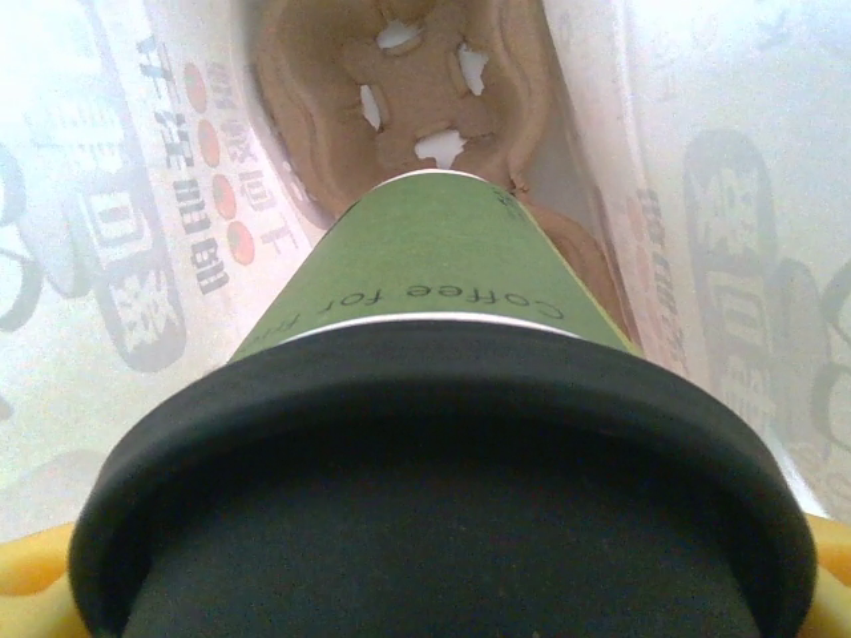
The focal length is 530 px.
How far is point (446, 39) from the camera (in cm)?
23.4
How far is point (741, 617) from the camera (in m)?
0.054
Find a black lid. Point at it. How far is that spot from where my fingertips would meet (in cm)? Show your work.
Where the fingertips would meet: at (436, 518), depth ~ 9.3 cm
Black lid: at (565, 441), depth ~ 5.8 cm
Forward = object depth - fingertip depth = 5.8 - 9.3 = -3.5 cm
Right of the fingertips ~ 1.4 cm
Down from the fingertips ~ -2.1 cm
Straight-line distance = sqrt(forward**2 + right**2 + down**2) = sqrt((-3.5)**2 + 1.4**2 + (-2.1)**2) = 4.3 cm
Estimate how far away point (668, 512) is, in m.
0.059
